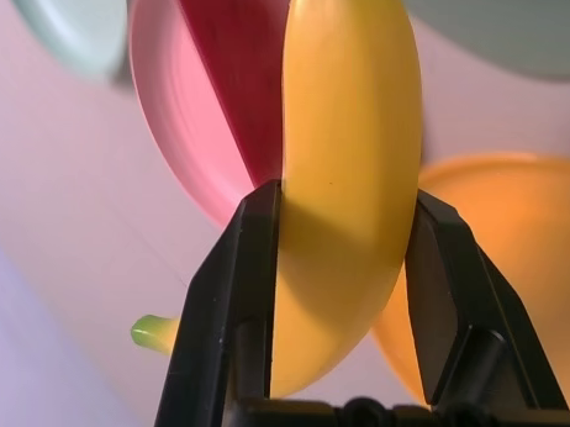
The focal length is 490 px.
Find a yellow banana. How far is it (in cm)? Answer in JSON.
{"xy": [353, 126], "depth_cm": 10.3}
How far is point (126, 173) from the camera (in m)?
0.451
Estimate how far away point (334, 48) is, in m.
0.098
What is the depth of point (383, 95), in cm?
10.1
